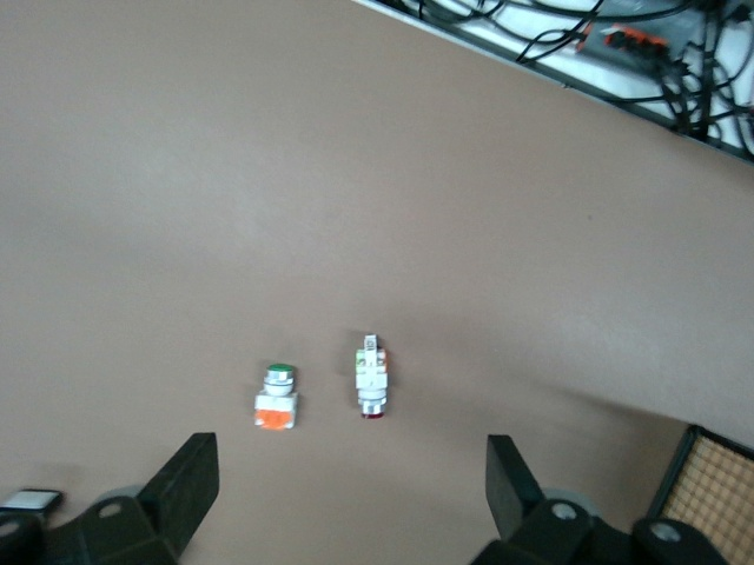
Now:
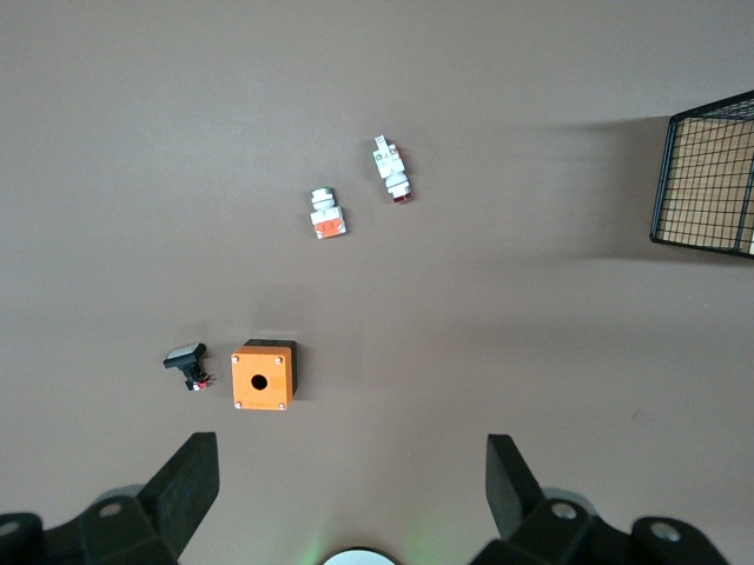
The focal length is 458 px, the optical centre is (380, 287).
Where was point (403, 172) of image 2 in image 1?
[384, 388]
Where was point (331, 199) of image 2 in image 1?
[289, 384]
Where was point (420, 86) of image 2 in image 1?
[435, 294]
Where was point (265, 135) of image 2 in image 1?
[240, 281]
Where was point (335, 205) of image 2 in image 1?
[291, 392]
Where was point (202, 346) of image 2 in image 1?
[59, 498]
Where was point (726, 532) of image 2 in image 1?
out of view
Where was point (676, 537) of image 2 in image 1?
on the gripper
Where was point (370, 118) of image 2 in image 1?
[367, 308]
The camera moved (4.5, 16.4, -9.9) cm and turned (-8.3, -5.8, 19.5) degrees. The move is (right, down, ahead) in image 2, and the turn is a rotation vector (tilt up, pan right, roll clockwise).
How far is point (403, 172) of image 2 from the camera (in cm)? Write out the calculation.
Match in image 1: (384, 388)
Lens distortion: small
With the camera's turn undone = (384, 388) rotated by (8.3, 5.8, -19.5) degrees = (451, 307)
Disparity in y = 307 - 172 = 135 px
Pixels from centre = 307 - 287 = 20 px
Depth = (focal length × move down - pixels from centre × move ahead) / disparity = (458 × 16.4 - 20 × (-9.9)) / 135 = (7511.2 - (-198)) / 135 = 7709.2 / 135 = 57.1 cm
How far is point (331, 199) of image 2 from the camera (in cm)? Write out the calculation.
Match in image 1: (289, 384)
Lens distortion: small
With the camera's turn undone = (289, 384) rotated by (8.3, 5.8, -19.5) degrees = (362, 333)
Disparity in y = 333 - 199 = 134 px
Pixels from centre = 333 - 287 = 46 px
Depth = (focal length × move down - pixels from centre × move ahead) / disparity = (458 × 16.4 - 46 × (-9.9)) / 134 = (7511.2 - (-455.4)) / 134 = 7966.6 / 134 = 59.5 cm
